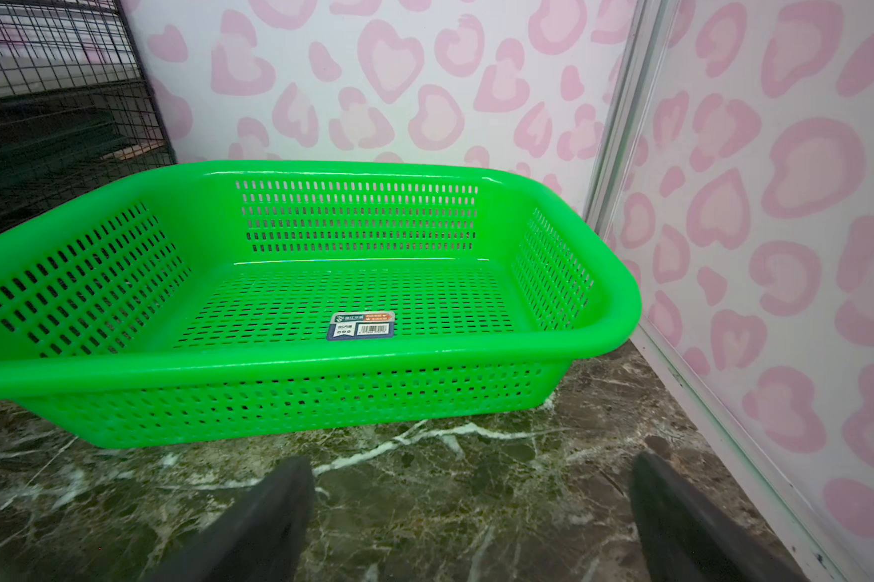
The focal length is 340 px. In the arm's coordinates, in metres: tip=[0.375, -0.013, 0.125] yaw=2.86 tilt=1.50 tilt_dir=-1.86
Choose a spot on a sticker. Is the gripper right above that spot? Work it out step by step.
Sticker: pixel (362, 326)
Where the gripper would land: below the picture
Error right in the picture ≈ -0.090 m
Error up in the picture ≈ 0.177 m
Picture right, in the arm's axes = (cos(yaw), sin(yaw)) = (cos(2.86), sin(2.86)) = (-0.961, 0.278)
Picture up, in the arm's axes = (-sin(yaw), cos(yaw)) = (-0.278, -0.961)
Move = error right · picture right + error up · picture up = -0.090 · (-0.961, 0.278) + 0.177 · (-0.278, -0.961) = (0.037, -0.195) m
Target = tip + move = (0.375, -0.013) + (0.037, -0.195) = (0.412, -0.208) m
Length of the move = √(0.037² + (-0.195)²) = 0.198 m
Lined up (within 0.02 m)? 0.198 ≥ 0.02, so no
